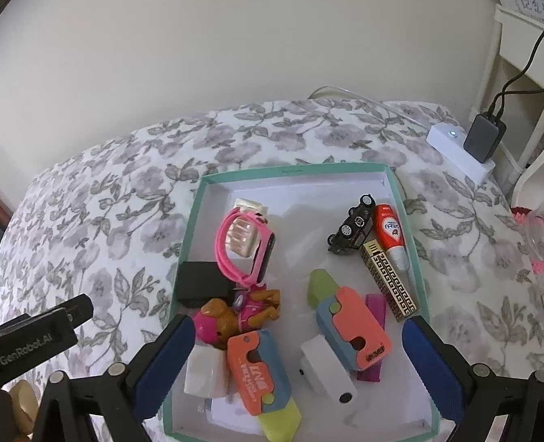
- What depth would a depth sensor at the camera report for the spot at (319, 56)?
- Maybe 39 cm.
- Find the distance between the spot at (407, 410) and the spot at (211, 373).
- ~17 cm
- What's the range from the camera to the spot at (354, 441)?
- 14 cm.
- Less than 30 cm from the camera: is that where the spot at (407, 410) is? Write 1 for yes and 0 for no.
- 1
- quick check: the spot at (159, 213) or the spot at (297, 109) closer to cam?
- The spot at (159, 213).
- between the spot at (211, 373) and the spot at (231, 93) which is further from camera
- Looks like the spot at (231, 93).
